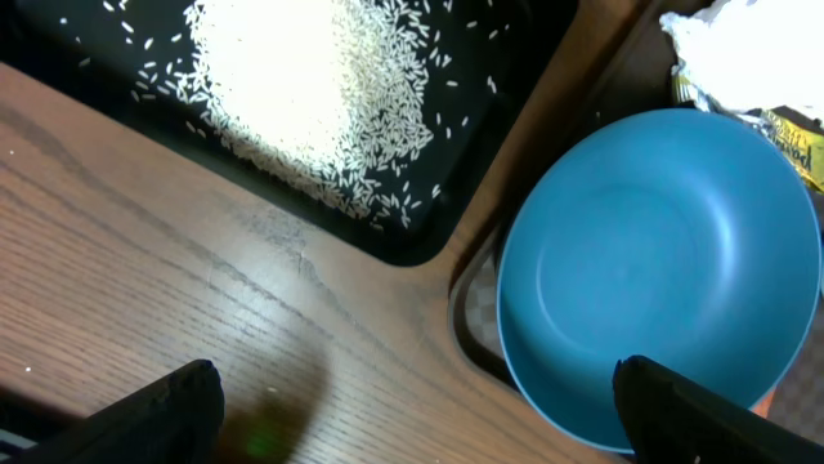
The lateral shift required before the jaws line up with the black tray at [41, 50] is 19.9 centimeters left.
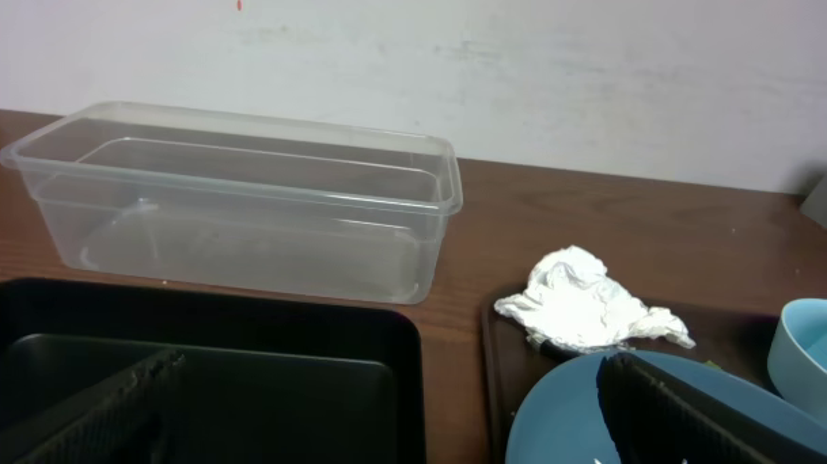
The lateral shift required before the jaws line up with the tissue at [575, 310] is 13.2 centimeters right.
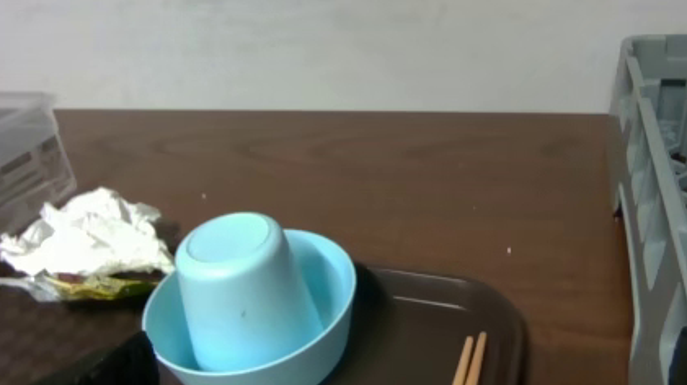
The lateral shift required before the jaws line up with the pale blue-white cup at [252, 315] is 7.6 centimeters left.
